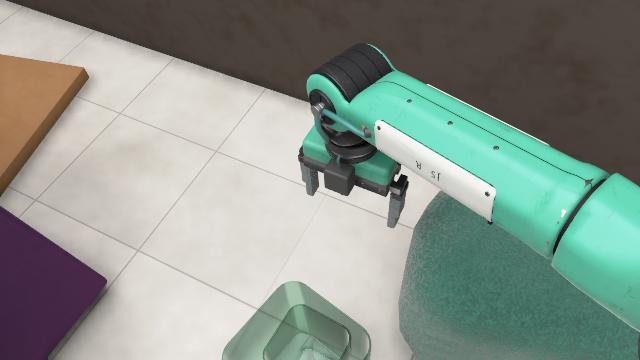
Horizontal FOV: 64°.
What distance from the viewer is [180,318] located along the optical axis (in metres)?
0.93

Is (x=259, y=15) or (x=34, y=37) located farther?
(x=34, y=37)

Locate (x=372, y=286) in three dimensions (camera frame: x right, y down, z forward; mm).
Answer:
(97, 197, 947)

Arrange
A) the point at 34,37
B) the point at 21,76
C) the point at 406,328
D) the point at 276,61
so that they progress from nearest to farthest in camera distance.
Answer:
the point at 406,328, the point at 276,61, the point at 21,76, the point at 34,37

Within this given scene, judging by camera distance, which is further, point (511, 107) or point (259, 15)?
point (259, 15)

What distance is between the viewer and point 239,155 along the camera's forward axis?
1.15 metres

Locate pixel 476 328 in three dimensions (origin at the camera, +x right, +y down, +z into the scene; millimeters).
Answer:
(191, 181, 626)

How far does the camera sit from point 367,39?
996 mm

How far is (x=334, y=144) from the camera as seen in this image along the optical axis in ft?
1.83

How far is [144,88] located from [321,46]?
0.50 m

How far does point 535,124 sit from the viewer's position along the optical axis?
96.1 centimetres

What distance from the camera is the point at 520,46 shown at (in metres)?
0.85

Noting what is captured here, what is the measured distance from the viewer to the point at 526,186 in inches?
14.67

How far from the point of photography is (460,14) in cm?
86.0

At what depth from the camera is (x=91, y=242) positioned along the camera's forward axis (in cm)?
103.1

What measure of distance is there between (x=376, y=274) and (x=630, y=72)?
21.11 inches

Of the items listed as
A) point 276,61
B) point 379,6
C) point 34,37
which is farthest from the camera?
point 34,37

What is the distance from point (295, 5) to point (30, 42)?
85.4 centimetres

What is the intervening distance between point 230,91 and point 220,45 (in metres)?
0.11

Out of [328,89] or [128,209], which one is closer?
[328,89]

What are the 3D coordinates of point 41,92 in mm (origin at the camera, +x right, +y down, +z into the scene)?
(-677, -213, 1246)

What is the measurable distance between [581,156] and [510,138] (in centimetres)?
66.8

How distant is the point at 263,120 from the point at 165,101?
25.7 centimetres
